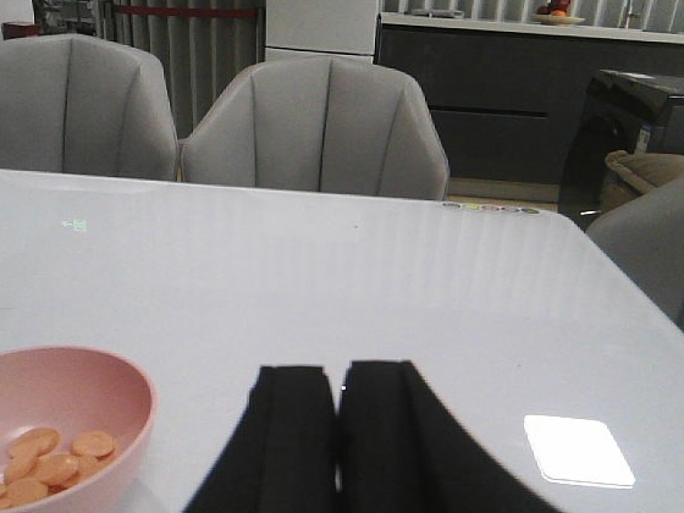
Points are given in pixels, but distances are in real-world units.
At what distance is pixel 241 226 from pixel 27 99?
0.66 metres

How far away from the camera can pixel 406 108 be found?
1.09 metres

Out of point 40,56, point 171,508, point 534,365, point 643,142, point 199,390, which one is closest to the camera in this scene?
point 171,508

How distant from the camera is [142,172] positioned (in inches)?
42.56

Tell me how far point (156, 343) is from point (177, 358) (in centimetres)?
2.9

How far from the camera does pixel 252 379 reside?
45.1cm

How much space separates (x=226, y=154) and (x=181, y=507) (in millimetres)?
833

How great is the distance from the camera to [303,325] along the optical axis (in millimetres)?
532

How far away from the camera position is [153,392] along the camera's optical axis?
329 mm

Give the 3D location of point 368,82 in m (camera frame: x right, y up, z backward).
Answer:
(0.049, 0.326, -1.125)

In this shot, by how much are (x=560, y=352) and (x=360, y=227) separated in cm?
31.2

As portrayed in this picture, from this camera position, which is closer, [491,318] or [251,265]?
[491,318]

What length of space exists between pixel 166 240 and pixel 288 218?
16.6 centimetres

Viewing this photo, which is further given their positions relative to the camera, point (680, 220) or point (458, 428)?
point (680, 220)

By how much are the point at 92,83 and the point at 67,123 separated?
93mm

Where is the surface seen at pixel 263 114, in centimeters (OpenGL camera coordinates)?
(-14.9, 26.9, -112.7)

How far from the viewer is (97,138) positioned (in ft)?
3.72

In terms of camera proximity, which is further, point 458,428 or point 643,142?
point 643,142

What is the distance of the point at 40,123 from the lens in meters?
1.14

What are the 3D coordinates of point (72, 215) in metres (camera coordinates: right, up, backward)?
(-0.331, 0.050, -0.731)

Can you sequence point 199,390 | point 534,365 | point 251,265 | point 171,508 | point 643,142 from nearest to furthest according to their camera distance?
point 171,508 → point 199,390 → point 534,365 → point 251,265 → point 643,142

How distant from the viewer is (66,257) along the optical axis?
2.048 ft

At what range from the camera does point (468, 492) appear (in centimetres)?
7.8
